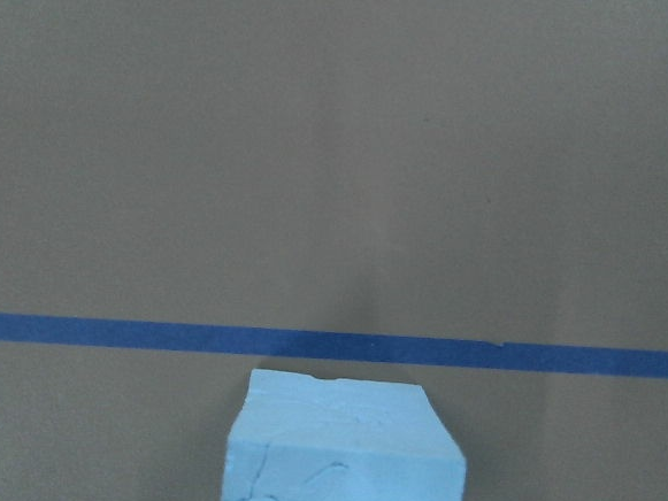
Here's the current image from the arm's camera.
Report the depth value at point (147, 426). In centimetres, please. 19.4 centimetres
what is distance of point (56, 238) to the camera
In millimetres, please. 190 millimetres
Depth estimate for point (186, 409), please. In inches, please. 7.6 inches
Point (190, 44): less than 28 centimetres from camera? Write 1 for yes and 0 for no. 1
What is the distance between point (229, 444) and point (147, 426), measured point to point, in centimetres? 7.5 centimetres
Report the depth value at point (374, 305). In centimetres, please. 19.2 centimetres
